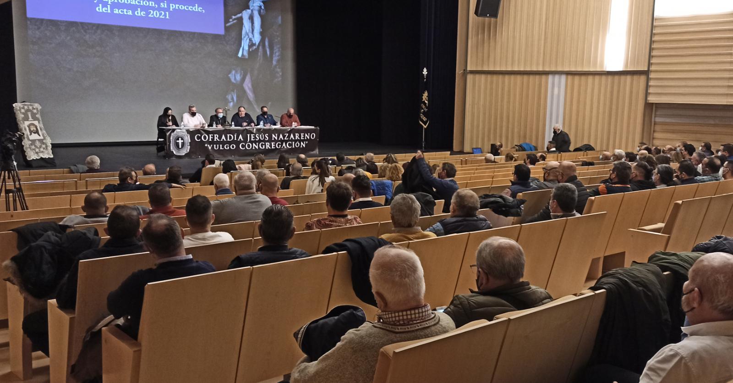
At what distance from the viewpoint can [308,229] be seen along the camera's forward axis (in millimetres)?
3705

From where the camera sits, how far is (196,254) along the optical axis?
2865mm

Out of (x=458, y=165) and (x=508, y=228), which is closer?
(x=508, y=228)

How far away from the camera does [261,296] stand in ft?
8.57

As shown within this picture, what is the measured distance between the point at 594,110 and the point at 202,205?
12.0 metres

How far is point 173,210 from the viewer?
163 inches

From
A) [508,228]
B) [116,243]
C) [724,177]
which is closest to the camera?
[116,243]

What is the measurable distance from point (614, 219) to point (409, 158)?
623 cm

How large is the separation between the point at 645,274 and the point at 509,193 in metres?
2.81

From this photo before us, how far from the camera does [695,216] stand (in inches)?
176

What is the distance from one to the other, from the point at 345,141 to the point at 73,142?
7.41 metres

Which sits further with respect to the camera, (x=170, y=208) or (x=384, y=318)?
(x=170, y=208)

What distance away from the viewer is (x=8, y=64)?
11.7 metres

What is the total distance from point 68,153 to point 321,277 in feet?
35.8

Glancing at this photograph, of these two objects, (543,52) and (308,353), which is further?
(543,52)

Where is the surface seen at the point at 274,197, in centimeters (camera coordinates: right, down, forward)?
(-71, 5, 464)

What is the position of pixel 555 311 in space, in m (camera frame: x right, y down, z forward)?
(0.62, 0.39, 1.98)

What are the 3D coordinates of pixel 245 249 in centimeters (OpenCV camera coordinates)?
(-62, 30, 309)

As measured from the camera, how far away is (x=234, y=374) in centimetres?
263

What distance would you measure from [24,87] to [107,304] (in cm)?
1201

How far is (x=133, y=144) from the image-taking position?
45.9ft

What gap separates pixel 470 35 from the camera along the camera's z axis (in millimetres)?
14797

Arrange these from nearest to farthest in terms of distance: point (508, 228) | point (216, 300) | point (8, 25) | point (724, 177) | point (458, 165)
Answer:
point (216, 300) < point (508, 228) < point (724, 177) < point (458, 165) < point (8, 25)
